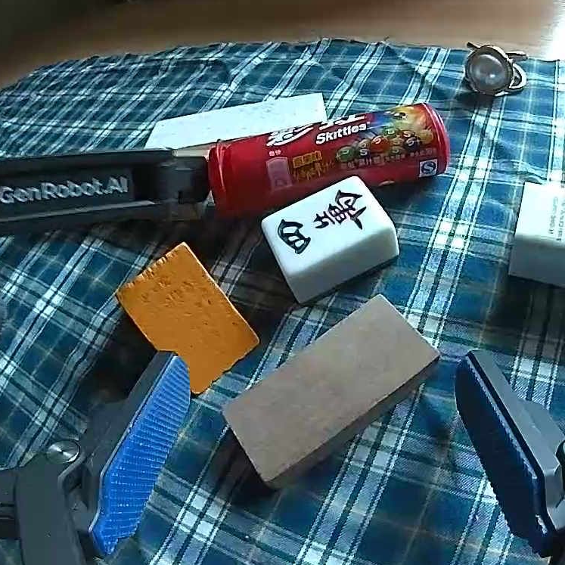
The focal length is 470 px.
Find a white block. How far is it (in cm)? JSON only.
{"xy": [337, 232], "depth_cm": 15.1}
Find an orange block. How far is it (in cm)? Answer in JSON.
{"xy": [181, 311], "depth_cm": 14.5}
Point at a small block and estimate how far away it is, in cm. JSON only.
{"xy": [295, 417], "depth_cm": 11.5}
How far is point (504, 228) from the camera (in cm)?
16.0
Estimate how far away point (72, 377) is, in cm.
15.5
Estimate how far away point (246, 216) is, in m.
0.191
